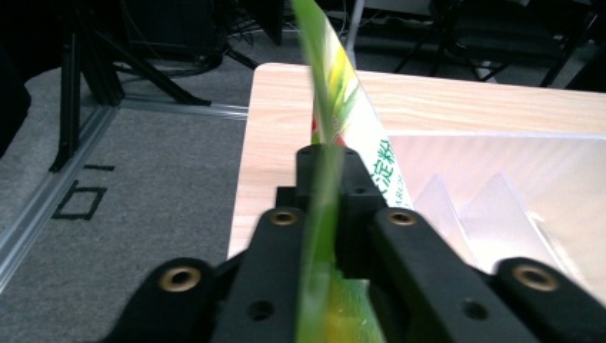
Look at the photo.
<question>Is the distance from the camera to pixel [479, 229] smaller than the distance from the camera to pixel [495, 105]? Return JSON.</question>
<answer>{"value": true}</answer>
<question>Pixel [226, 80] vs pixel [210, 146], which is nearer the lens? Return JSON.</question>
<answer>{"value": "pixel [210, 146]"}</answer>
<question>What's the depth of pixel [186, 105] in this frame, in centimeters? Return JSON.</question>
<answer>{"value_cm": 123.8}</answer>
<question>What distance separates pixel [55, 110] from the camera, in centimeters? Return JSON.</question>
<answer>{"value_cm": 115.2}</answer>
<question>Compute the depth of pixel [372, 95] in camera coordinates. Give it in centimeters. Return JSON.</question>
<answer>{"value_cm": 38.0}</answer>
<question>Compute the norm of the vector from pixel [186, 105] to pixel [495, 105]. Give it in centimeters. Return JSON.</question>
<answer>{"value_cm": 111.9}</answer>
